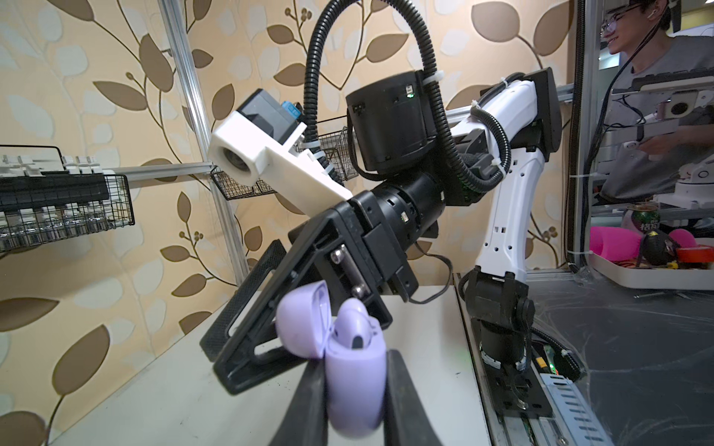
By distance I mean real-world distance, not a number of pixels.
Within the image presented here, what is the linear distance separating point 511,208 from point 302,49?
0.652 m

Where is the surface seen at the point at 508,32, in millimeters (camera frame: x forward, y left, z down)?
(571, -349, -409)

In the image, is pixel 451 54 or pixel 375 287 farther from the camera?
pixel 451 54

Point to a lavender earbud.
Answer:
(348, 320)

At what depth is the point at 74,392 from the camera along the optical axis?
0.482m

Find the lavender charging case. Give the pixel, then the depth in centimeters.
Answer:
(356, 385), 7.3 centimeters

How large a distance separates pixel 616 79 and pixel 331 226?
0.724 meters

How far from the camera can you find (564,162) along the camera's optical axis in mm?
598

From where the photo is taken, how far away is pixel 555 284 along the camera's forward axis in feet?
1.937

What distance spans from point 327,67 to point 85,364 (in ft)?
2.731

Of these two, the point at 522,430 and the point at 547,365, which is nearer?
the point at 522,430

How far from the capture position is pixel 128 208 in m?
0.453

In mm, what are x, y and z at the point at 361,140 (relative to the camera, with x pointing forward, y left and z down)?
(207, -4, -64)

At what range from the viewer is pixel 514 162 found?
1.255 ft

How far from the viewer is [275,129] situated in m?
0.151

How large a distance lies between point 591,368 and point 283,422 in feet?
1.702

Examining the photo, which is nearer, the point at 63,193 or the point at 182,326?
the point at 63,193

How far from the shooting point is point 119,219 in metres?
0.440

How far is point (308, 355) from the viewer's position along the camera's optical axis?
0.276ft
